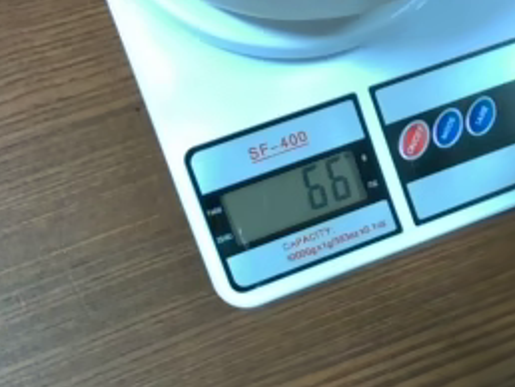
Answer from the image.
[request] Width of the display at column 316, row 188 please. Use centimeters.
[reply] 2.0
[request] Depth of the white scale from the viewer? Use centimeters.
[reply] 24.3
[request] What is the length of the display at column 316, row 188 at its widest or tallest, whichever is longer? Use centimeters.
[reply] 5.1
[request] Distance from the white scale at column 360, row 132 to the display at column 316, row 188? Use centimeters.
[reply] 2.7
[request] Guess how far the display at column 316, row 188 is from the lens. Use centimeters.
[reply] 24.1
